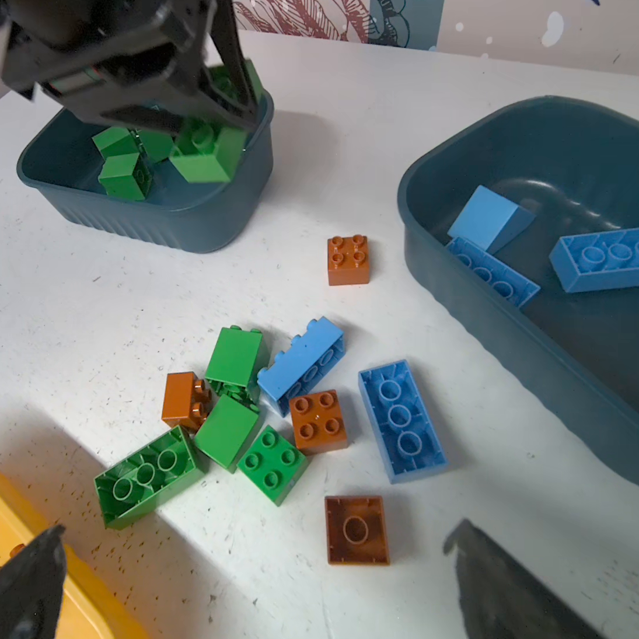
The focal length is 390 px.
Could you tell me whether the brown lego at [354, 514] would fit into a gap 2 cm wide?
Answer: No.
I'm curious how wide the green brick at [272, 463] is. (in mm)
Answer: Roughly 34 mm.
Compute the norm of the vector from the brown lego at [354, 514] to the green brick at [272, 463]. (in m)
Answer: Roughly 0.054 m.
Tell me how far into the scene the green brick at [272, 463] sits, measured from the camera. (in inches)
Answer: Roughly 9.5 in.
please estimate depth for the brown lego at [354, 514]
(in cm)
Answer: Roughly 22.2 cm.
